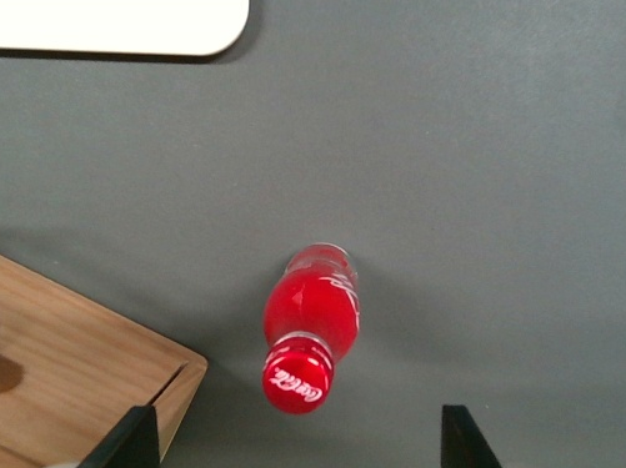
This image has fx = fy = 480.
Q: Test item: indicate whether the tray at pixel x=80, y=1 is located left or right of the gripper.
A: left
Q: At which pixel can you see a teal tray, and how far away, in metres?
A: Not in this picture.
